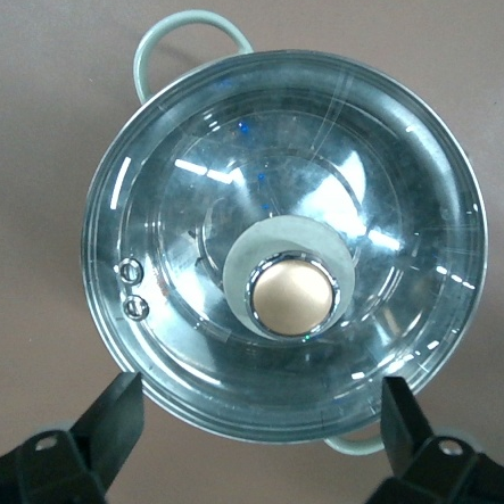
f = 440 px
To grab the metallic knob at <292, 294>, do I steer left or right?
Right.
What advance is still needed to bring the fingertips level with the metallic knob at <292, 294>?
Around 3.6 centimetres.
